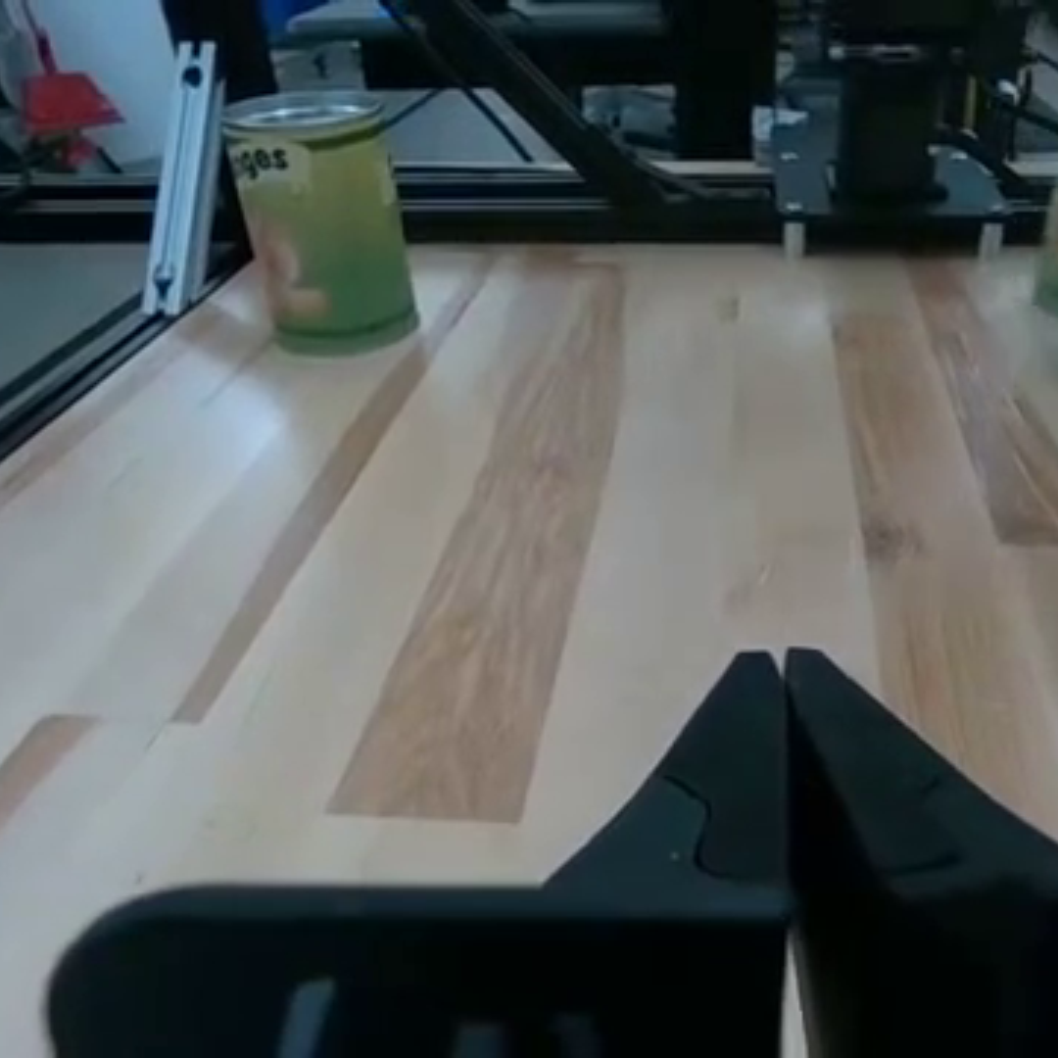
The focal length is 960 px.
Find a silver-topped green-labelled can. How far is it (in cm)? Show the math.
Location: (312, 166)
Edges: (252, 234), (396, 209)
Size in pixels = √((396 − 252)² + (234 − 209)²) = 146 px
Real size ≈ 6.2 cm
Distance = focal length × real size / size in pixels = 960 × 6.2 / 146 = 40.8 cm
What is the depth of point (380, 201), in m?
0.416
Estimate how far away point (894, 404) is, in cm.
38.8
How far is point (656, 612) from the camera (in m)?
0.284
